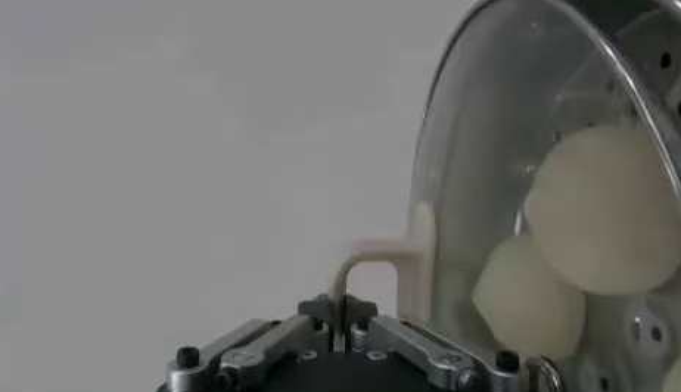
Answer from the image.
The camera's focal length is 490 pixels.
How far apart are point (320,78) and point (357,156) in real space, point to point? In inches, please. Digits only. 3.7
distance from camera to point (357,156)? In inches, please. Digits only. 21.1
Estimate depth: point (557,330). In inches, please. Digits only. 10.6
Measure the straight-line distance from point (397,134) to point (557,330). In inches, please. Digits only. 12.2
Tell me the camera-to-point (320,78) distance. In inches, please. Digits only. 20.9
